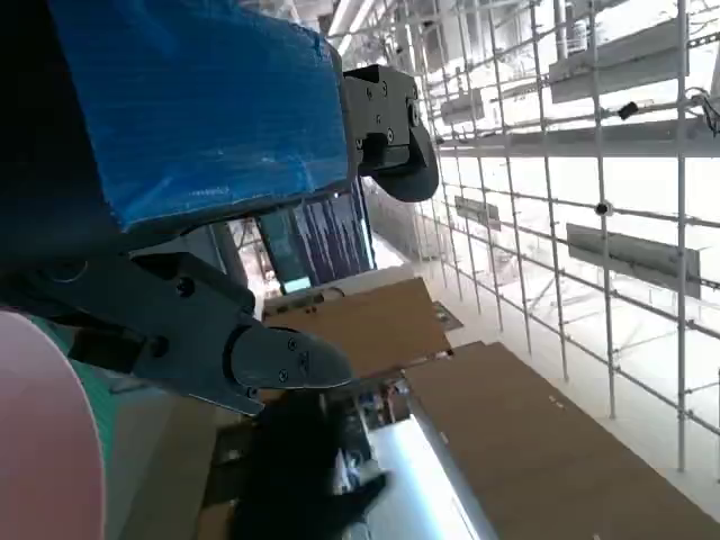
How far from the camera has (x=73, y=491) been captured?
11.27 inches

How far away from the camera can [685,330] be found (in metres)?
2.473

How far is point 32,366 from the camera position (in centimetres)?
27.3

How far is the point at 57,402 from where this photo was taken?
11.29 inches

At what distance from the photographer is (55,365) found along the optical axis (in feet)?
0.925

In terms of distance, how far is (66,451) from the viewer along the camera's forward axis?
0.949 feet

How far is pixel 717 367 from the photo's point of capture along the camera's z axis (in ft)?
7.676

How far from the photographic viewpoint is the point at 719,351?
2.328m

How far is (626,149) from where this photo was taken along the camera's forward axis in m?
2.588
